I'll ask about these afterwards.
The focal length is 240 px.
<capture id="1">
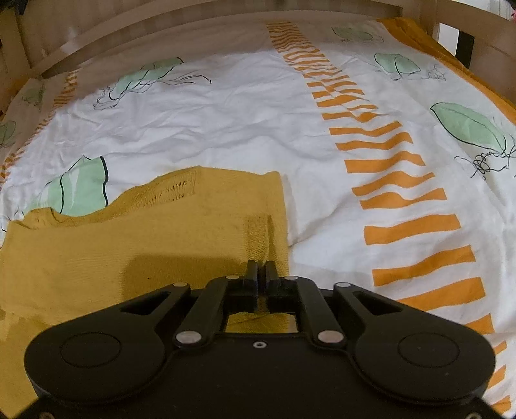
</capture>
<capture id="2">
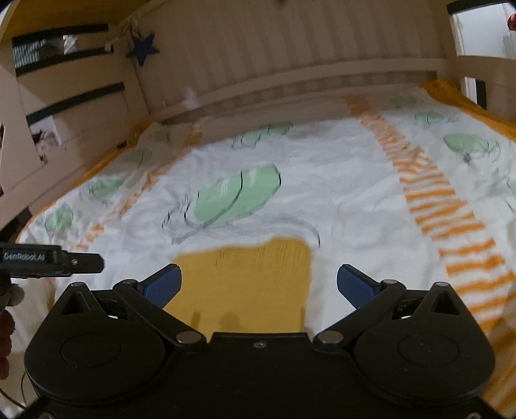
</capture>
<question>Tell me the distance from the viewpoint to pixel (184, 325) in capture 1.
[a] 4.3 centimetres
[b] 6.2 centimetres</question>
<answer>b</answer>
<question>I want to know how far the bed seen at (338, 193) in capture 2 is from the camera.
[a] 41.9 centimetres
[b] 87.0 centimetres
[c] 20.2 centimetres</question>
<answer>a</answer>
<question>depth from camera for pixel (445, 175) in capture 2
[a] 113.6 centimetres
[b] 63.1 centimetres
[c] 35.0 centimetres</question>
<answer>c</answer>
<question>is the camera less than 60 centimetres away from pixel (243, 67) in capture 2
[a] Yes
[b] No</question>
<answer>b</answer>
